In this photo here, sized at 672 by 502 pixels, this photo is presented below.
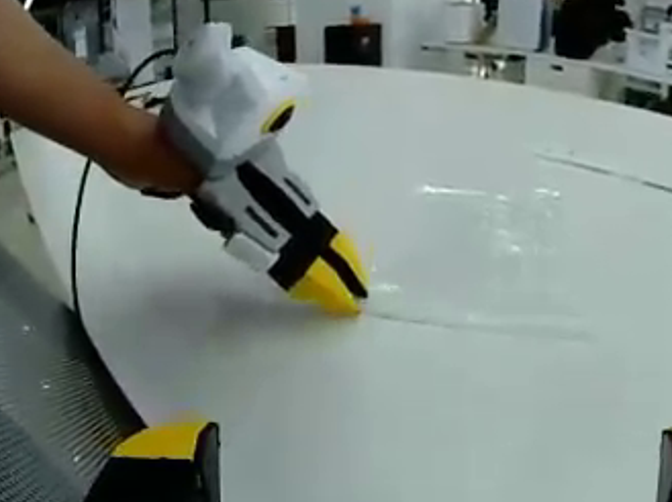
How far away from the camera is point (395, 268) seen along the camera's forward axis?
1.147ft

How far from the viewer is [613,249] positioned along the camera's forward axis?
0.34 m

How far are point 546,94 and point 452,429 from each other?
106.0 cm

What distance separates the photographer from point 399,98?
0.94 m

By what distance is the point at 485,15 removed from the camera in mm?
2441

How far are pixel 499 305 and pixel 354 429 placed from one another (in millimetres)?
145

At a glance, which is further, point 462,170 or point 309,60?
point 309,60

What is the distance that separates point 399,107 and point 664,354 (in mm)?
757

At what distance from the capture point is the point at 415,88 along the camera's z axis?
1.05 metres

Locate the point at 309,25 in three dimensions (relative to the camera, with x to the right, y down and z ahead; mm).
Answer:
(-265, -1640, 2885)

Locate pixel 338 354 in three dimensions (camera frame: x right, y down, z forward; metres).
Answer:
(0.000, 0.065, 0.271)

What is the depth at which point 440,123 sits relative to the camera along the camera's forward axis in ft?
2.42

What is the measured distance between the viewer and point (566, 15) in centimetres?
200.5

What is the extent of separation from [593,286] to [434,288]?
0.425ft

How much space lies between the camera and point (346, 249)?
0.31 metres

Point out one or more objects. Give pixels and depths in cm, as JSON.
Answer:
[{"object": "table", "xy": [638, 392], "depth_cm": 20.3}, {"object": "bag", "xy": [487, 256], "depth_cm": 35.4}]

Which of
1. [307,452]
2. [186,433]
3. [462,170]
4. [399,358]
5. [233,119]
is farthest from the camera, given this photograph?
[462,170]
